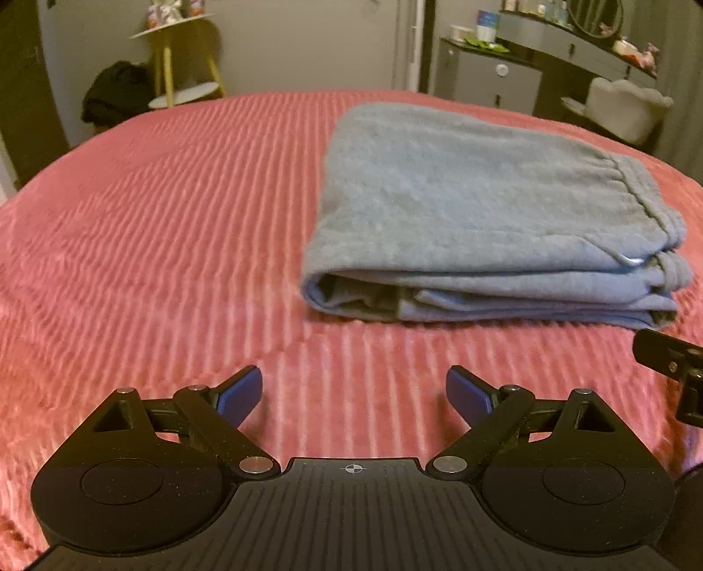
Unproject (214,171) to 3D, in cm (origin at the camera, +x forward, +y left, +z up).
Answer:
(32.3, 14.8, 13.3)

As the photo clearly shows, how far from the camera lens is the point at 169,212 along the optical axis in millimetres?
280

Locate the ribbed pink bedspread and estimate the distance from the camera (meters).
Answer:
(154,228), 0.266 meters

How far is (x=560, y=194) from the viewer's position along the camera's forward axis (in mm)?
227

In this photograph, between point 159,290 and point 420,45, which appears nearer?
point 159,290

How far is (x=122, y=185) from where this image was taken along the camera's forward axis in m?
0.32

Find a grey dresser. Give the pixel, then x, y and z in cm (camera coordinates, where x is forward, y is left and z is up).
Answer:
(496, 84), at (111.8, -63.7, 91.0)

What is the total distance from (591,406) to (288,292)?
186 mm

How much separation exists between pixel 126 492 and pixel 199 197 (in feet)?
0.99

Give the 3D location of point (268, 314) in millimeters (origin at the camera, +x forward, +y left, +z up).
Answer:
(207, 52, -13)

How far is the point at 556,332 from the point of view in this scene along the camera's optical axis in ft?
0.64

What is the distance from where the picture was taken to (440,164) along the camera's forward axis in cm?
25.1

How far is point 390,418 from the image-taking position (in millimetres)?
162

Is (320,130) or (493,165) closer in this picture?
(493,165)

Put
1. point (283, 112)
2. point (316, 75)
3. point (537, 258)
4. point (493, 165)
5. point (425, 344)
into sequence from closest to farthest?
1. point (537, 258)
2. point (425, 344)
3. point (493, 165)
4. point (283, 112)
5. point (316, 75)

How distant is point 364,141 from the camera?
9.91 inches

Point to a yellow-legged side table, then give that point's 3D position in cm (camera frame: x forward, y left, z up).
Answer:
(168,73), at (109.3, 82.8, 101.0)

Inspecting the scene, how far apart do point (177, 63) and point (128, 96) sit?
356 mm

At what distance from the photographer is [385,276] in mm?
168

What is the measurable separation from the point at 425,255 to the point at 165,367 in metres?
0.17
